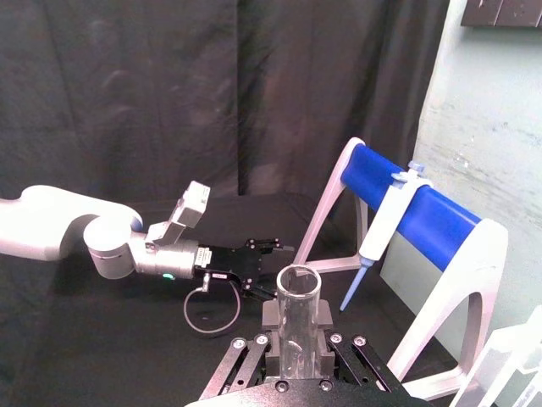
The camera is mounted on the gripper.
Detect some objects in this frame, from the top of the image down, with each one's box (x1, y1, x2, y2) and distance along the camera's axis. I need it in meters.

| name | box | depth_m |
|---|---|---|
| black curtain | [0, 0, 449, 395] | 0.731 |
| blue and white pipette | [340, 161, 432, 312] | 0.406 |

